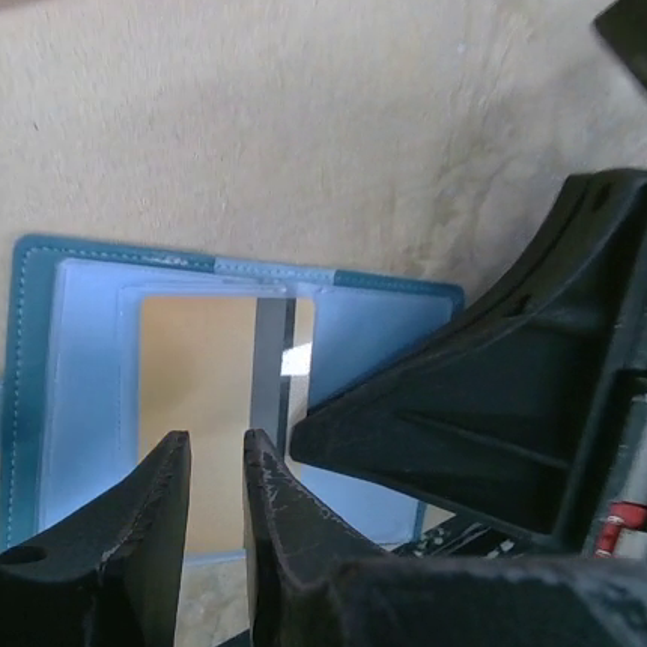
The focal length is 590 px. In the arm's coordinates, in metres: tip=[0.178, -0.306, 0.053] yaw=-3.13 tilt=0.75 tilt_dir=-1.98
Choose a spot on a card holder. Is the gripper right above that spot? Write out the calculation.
Card holder: at (62, 413)
Going straight down, the gripper lands at: (173, 404)
Error right in the picture ≈ -0.034 m
Error up in the picture ≈ 0.000 m
Picture right, in the arm's axes = (cos(yaw), sin(yaw)) = (cos(-3.13), sin(-3.13)) = (-1.000, -0.012)
Picture up, in the arm's axes = (-sin(yaw), cos(yaw)) = (0.012, -1.000)
Move = error right × picture right + error up × picture up = -0.034 × (-1.000, -0.012) + 0.000 × (0.012, -1.000) = (0.034, 0.000) m
Target = tip + move = (0.178, -0.306) + (0.034, 0.000) = (0.212, -0.306) m
Distance to move = √(0.034² + 0.000²) = 0.034 m
Lined up (within 0.02 m)? 0.034 ≥ 0.02, so no
